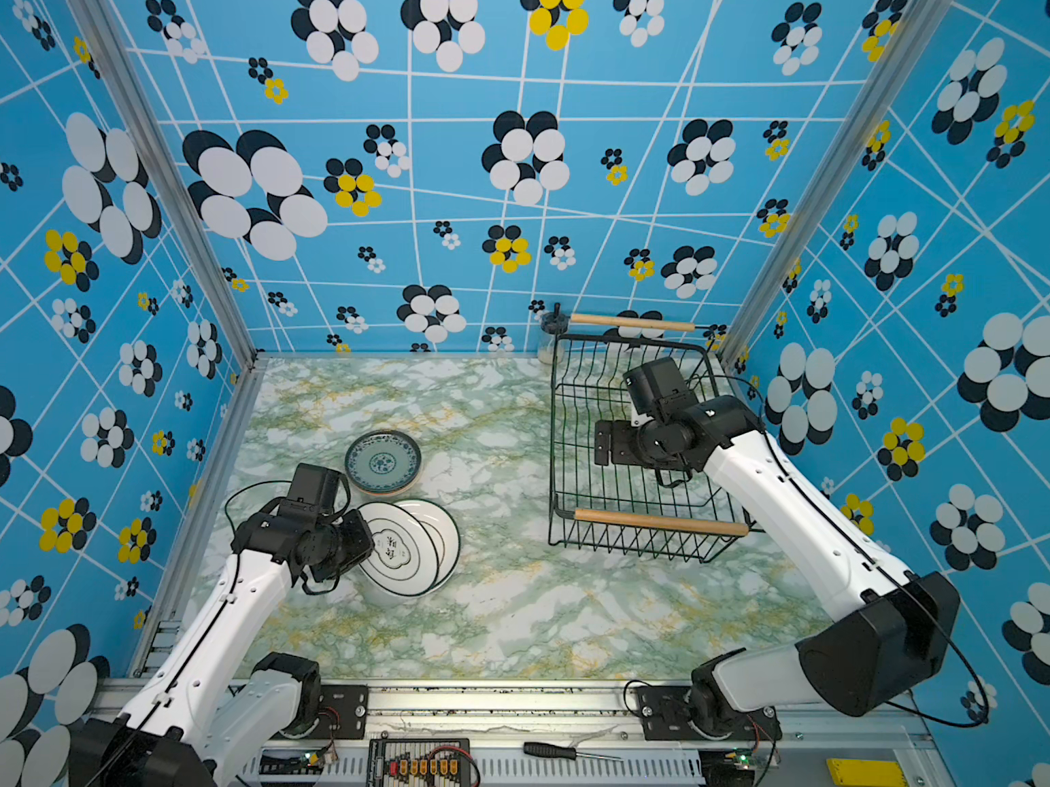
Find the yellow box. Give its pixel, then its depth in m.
(844, 773), 0.696 m
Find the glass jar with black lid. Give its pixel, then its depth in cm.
(553, 324), 115.6 cm
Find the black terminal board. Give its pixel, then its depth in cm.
(408, 761), 69.8 cm
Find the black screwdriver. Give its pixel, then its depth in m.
(559, 751), 0.714 m
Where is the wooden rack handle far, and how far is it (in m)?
(623, 321), 1.015 m
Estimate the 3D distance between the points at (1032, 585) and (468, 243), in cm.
97.1
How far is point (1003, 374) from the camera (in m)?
0.638
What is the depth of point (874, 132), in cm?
82.6
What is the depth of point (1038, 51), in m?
0.593
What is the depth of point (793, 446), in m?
1.033
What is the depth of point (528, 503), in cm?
97.7
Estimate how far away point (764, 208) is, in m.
0.973
